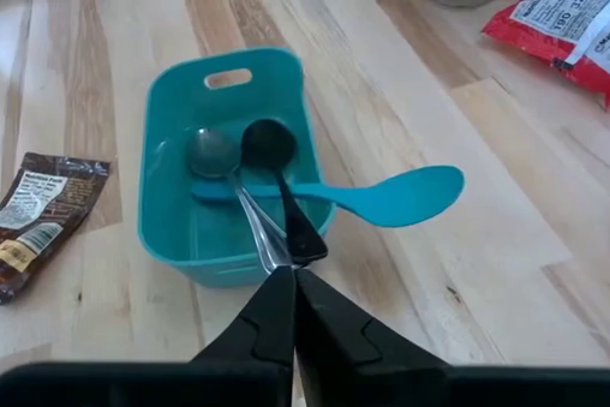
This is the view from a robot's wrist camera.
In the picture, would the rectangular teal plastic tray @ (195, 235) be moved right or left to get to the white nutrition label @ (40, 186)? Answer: Left
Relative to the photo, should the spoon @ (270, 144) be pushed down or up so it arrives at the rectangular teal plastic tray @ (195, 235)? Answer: Down
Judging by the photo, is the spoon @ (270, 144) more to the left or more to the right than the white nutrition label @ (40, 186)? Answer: Right
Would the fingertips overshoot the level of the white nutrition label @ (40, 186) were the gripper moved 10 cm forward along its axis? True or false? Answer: False
